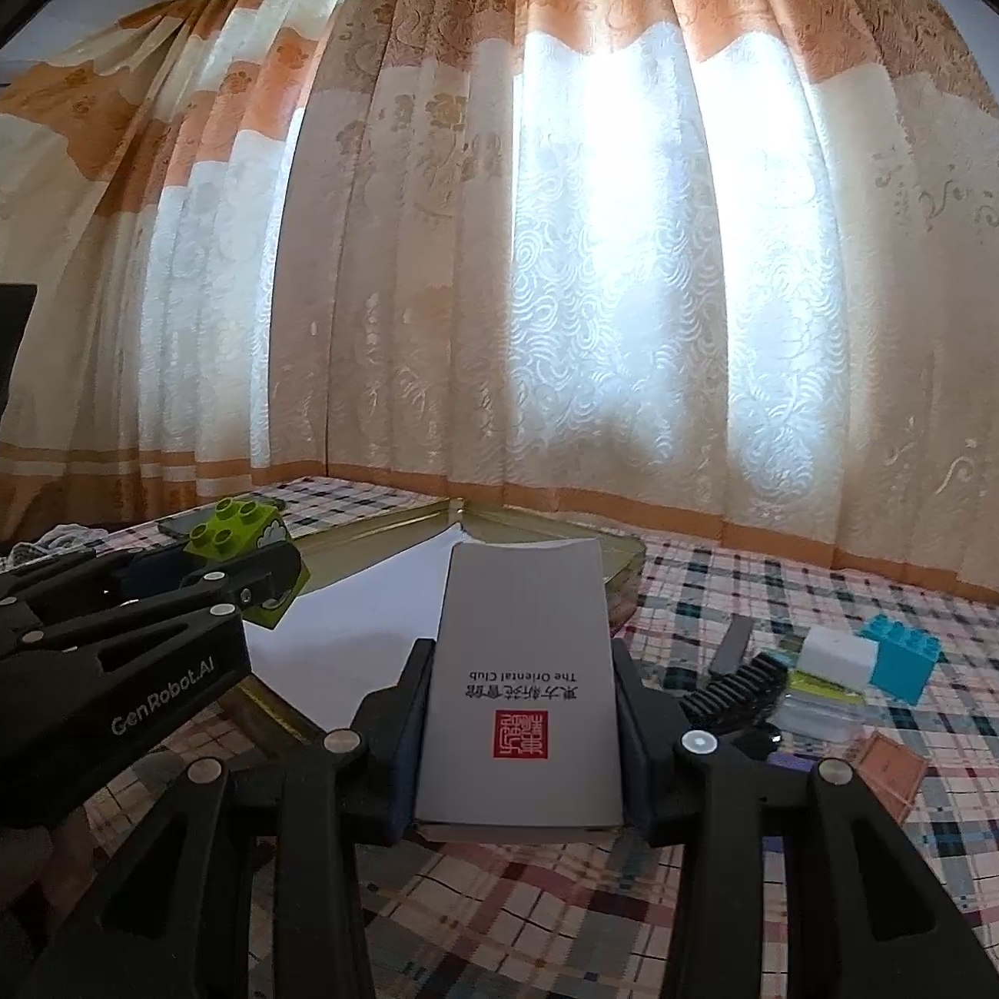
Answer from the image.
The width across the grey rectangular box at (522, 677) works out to 40 millimeters.
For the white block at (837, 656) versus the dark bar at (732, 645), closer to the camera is the white block.
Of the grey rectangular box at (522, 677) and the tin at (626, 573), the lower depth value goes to the grey rectangular box.
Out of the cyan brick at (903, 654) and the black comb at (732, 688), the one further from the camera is the cyan brick.
